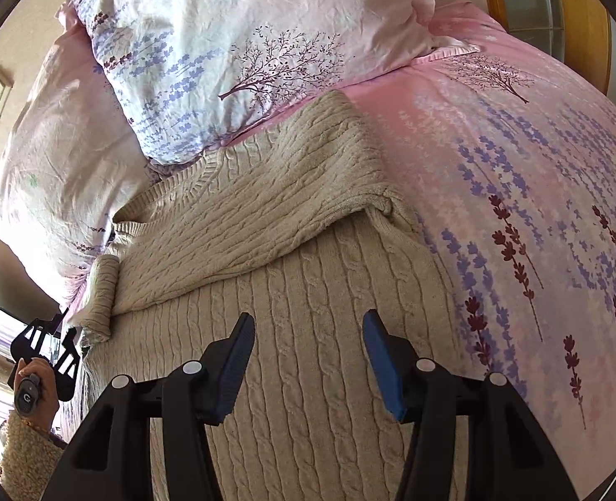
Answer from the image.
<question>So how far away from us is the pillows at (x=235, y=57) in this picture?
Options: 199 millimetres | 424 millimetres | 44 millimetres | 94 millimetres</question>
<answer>199 millimetres</answer>
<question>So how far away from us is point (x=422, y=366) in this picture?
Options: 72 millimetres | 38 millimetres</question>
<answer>72 millimetres</answer>
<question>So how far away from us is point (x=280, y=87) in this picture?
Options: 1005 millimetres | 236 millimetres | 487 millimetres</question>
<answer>236 millimetres</answer>
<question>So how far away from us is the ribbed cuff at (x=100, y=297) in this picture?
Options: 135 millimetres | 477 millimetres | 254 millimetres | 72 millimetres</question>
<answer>254 millimetres</answer>
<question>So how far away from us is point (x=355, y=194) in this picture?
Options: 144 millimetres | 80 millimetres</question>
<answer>144 millimetres</answer>
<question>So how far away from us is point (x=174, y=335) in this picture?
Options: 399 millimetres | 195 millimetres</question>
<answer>195 millimetres</answer>
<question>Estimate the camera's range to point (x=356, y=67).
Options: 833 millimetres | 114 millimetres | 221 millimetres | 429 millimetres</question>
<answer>221 millimetres</answer>
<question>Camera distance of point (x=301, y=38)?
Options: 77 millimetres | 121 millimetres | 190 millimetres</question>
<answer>190 millimetres</answer>
